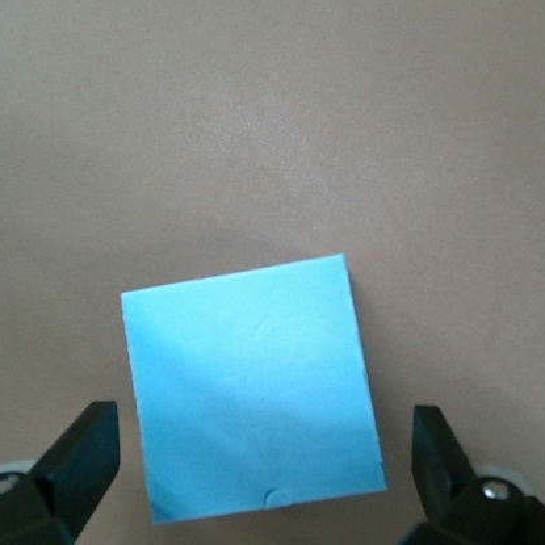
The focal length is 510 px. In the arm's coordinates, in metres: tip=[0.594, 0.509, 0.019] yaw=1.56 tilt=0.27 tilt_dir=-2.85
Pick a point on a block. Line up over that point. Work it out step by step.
Block: at (251, 385)
Spot straight below the gripper: (270, 416)
Gap right in the picture: about 0.001 m
Gap up in the picture: about 0.016 m
Picture right, in the arm's axes = (cos(yaw), sin(yaw)) = (cos(1.56), sin(1.56)) = (0.011, 1.000)
Picture up, in the arm's axes = (-sin(yaw), cos(yaw)) = (-1.000, 0.011)
Move = gap right * picture right + gap up * picture up = 0.001 * (0.011, 1.000) + 0.016 * (-1.000, 0.011) = (-0.016, 0.001) m
New position = tip + move = (0.594, 0.509) + (-0.016, 0.001) = (0.578, 0.510) m
Length of the move = sqrt((-0.016)^2 + 0.001^2) = 0.016 m
Lined up already (within 0.02 m)? 0.016 < 0.02, so yes
